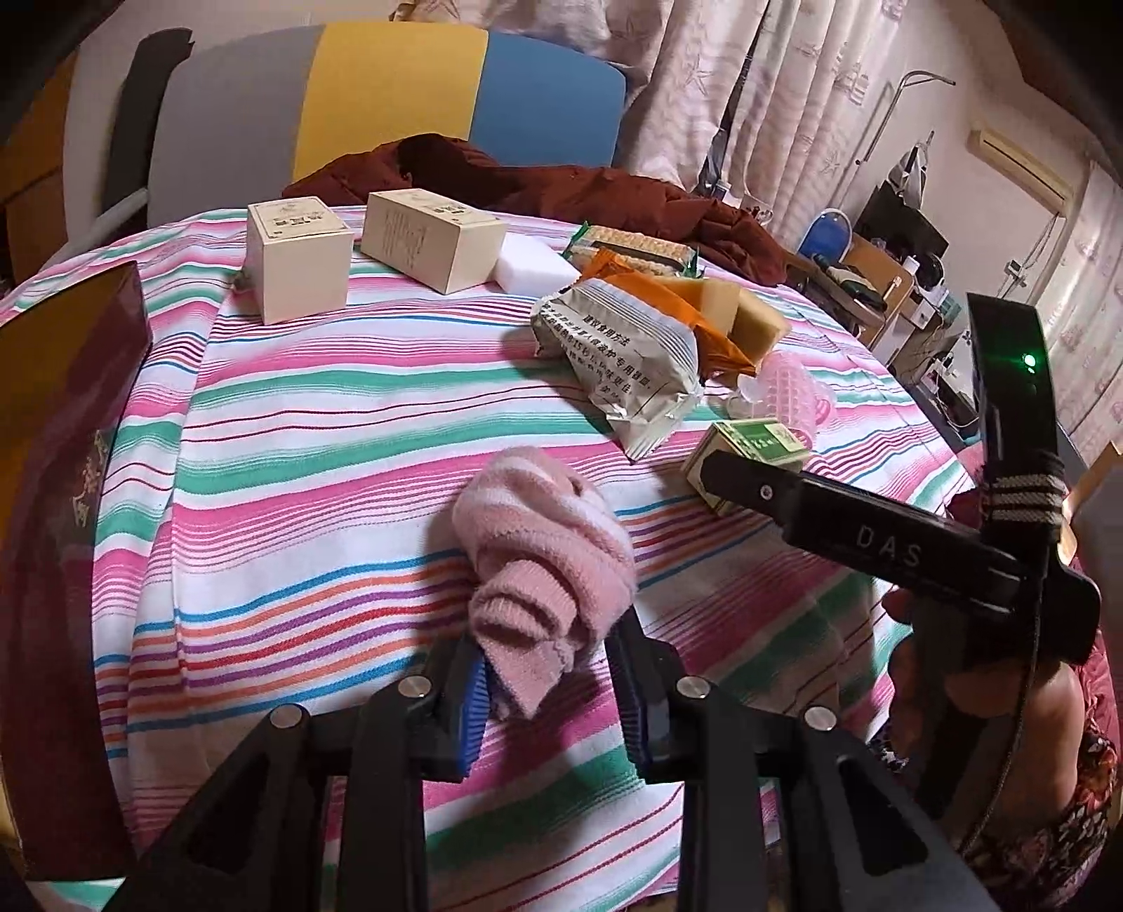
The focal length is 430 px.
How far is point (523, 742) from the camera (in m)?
0.105
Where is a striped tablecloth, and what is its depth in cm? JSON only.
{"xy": [316, 457], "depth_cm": 14.3}
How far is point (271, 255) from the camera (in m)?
0.157
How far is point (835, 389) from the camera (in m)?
0.375
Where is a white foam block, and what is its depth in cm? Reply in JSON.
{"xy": [537, 264], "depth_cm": 27.9}
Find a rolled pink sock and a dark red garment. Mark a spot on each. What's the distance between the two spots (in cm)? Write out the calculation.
Rolled pink sock: at (545, 555), depth ≈ 9.8 cm
Dark red garment: at (562, 183), depth ≈ 51.8 cm
Difference across the image ≈ 46.6 cm
Depth difference = 51.8 − 9.8 = 42.0 cm
Distance = √(difference across the image² + depth difference²) = √(46.6² + 42.0²) = 62.7 cm
